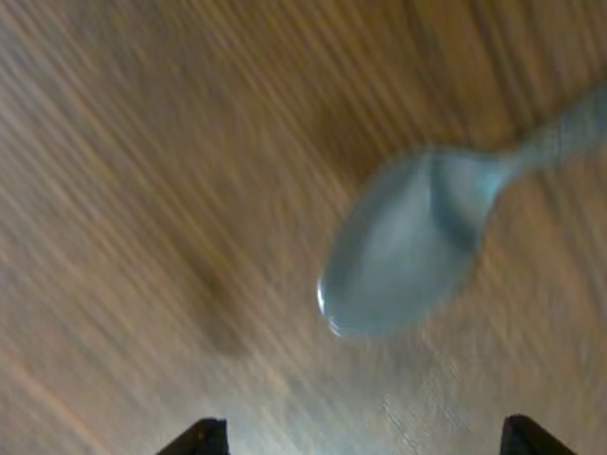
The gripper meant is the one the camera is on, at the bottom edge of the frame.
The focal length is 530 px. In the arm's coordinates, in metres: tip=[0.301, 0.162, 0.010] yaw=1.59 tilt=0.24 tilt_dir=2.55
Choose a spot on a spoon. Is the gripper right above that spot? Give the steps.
Spoon: pixel (407, 242)
Where the gripper would land: (351, 388)
Offset right in the image ≈ 0.012 m
Offset up in the image ≈ 0.033 m
Image right, in the arm's axes = (cos(yaw), sin(yaw)) = (cos(1.59), sin(1.59)) = (-0.019, 1.000)
Image up, in the arm's axes = (-sin(yaw), cos(yaw)) = (-1.000, -0.019)
Move = offset right × image right + offset up × image up = 0.012 × (-0.019, 1.000) + 0.033 × (-1.000, -0.019) = (-0.033, 0.011) m
Target = tip + move = (0.301, 0.162) + (-0.033, 0.011) = (0.268, 0.173) m
Distance to move = √((-0.033)² + 0.011²) = 0.035 m
Lined up (within 0.02 m)? 0.035 ≥ 0.02, so no
